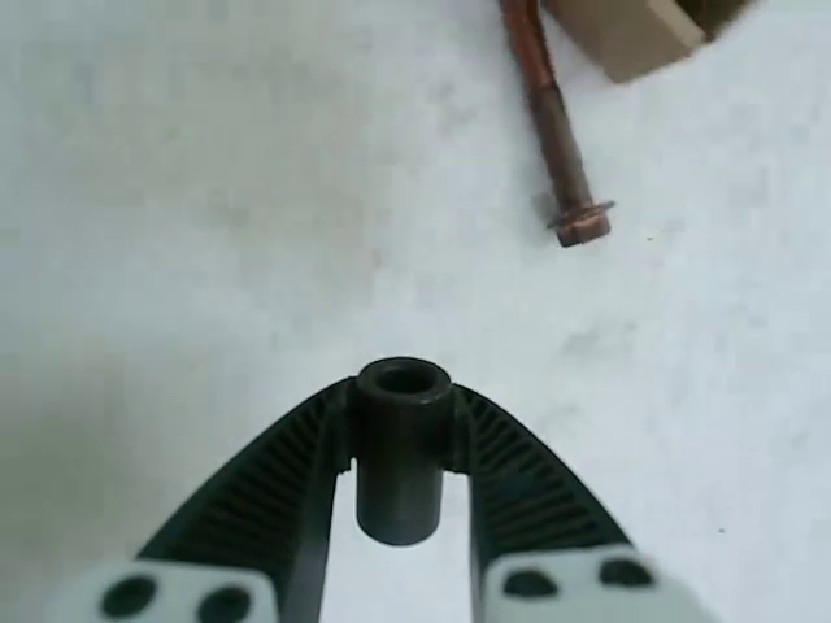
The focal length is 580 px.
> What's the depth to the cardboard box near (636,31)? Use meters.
0.145 m
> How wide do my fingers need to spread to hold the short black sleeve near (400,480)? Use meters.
0.019 m
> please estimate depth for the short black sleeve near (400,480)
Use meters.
0.120 m
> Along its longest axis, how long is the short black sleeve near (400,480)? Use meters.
0.040 m
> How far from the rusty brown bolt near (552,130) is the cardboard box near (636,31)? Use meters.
0.036 m
